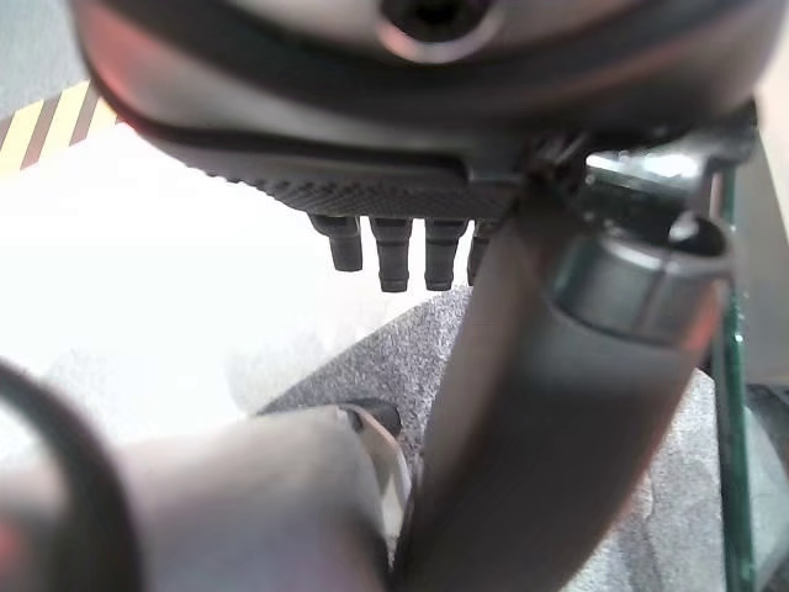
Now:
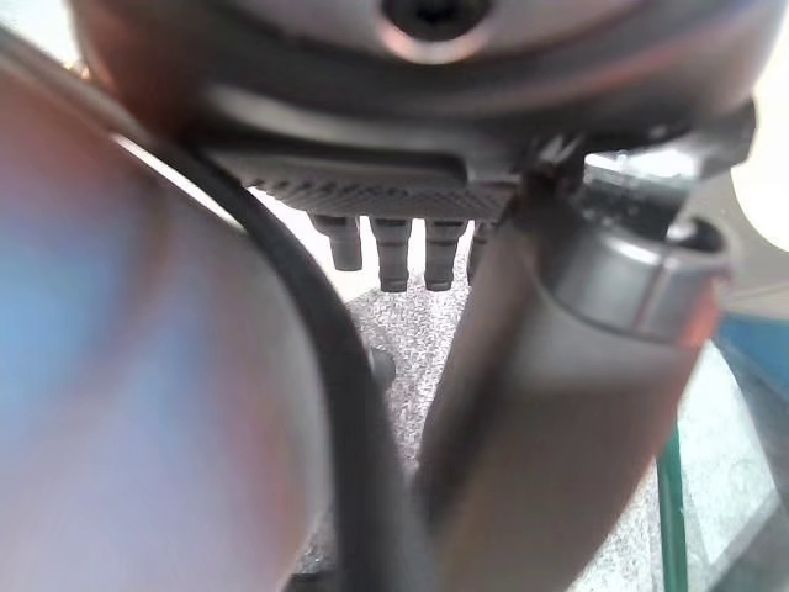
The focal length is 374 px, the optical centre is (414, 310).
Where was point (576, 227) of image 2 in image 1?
on the gripper
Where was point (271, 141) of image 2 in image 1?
on the gripper
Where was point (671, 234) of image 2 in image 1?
on the gripper
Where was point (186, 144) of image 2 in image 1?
on the gripper
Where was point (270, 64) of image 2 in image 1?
on the gripper
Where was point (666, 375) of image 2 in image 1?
on the gripper
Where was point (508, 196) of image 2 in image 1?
on the gripper
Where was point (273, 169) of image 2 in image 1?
on the gripper
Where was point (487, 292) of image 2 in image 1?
on the gripper
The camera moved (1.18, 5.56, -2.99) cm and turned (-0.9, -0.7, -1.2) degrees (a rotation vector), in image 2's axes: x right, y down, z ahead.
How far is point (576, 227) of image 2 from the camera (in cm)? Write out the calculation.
Match in image 1: it moves with the camera, so can't triangulate
Depth: about 5.4 cm
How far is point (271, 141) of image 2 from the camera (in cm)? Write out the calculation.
Match in image 1: it moves with the camera, so can't triangulate
Depth: about 6.2 cm
